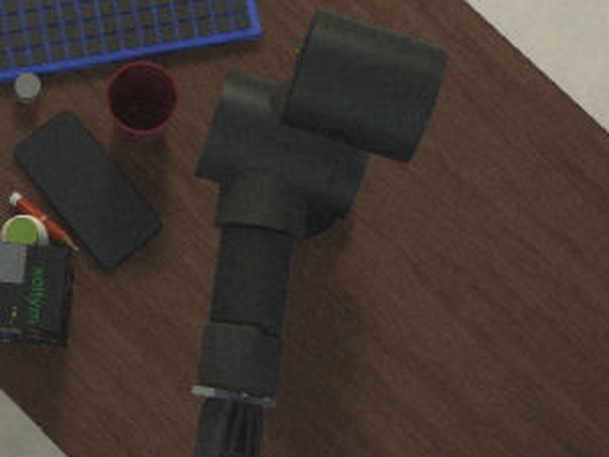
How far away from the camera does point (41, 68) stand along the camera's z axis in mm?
1378

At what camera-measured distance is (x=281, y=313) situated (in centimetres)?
103.6

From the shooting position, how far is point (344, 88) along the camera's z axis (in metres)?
0.976

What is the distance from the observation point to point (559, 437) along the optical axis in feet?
4.607

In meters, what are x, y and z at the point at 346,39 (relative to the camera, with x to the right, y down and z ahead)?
(0.028, -0.131, 0.981)

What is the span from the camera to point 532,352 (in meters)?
1.415

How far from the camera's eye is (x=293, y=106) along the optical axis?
98.6cm

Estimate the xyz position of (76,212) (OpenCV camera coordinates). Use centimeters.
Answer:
(-22.6, -1.6, 136.5)

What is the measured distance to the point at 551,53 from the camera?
7.358 ft

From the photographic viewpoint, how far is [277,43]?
4.692ft

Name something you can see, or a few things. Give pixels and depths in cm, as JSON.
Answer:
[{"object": "phone", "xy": [88, 189], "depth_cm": 137.0}, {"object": "box", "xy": [25, 293], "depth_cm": 115.9}, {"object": "keyboard", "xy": [104, 1], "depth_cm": 139.5}, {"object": "cup", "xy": [141, 100], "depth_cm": 139.7}]
